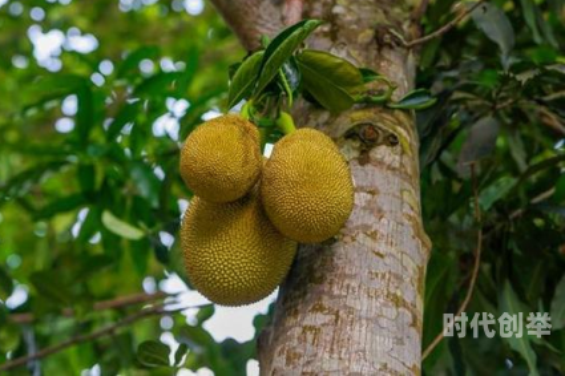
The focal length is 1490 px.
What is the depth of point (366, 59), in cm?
334.8
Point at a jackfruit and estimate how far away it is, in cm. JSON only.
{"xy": [234, 250], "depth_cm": 291.2}
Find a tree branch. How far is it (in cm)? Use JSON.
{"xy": [88, 336], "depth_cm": 417.7}
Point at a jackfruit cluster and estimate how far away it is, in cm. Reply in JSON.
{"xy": [257, 206], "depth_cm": 298.8}
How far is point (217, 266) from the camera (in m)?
2.93
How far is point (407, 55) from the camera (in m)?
3.45
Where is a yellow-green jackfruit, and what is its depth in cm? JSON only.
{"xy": [307, 186], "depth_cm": 284.1}
